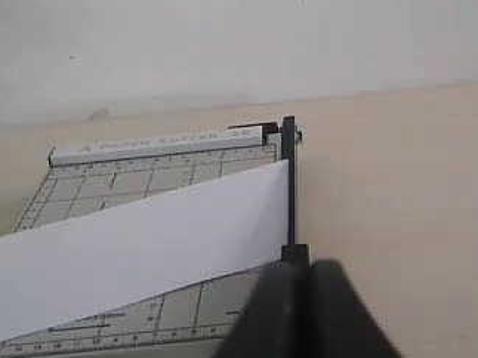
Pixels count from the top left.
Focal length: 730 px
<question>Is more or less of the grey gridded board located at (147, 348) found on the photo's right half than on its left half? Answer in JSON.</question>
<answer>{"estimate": "less"}</answer>
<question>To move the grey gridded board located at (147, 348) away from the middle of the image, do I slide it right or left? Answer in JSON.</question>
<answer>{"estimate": "left"}</answer>
